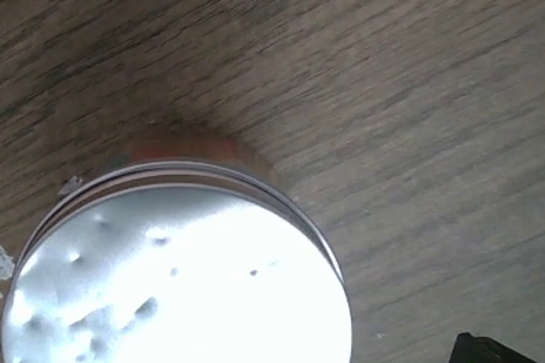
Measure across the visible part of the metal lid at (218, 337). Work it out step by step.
Physical size ≈ 8.1 cm
Endpoints: (3, 337), (350, 337)
Size in the image = 350 - 3 = 347 px
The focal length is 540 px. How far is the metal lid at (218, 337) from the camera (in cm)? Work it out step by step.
Distance from the camera = focal length × physical size / size in the image = 540 × 8.1 / 347 = 12.6 cm
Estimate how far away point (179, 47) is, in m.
0.175
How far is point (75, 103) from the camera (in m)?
0.180
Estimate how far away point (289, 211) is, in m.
0.123
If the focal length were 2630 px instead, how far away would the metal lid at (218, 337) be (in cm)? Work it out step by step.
Distance from the camera = focal length × physical size / size in the image = 2630 × 8.1 / 347 = 61.4 cm
